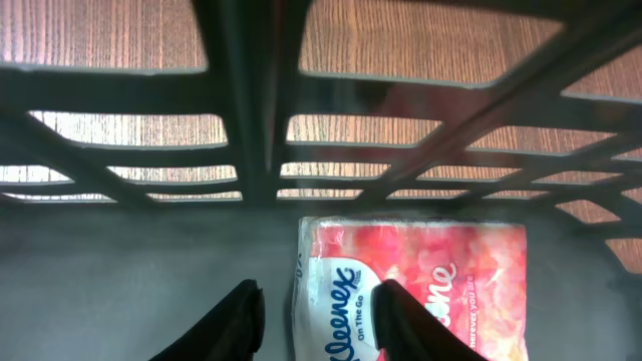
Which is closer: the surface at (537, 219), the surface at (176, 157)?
The surface at (176, 157)
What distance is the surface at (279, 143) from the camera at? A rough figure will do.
6 centimeters
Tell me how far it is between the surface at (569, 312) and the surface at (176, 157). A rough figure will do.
15 centimeters
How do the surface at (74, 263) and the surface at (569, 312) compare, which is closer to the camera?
The surface at (74, 263)
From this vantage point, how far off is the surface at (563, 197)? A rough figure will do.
11 centimeters
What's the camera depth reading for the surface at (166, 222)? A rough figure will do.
11 centimeters
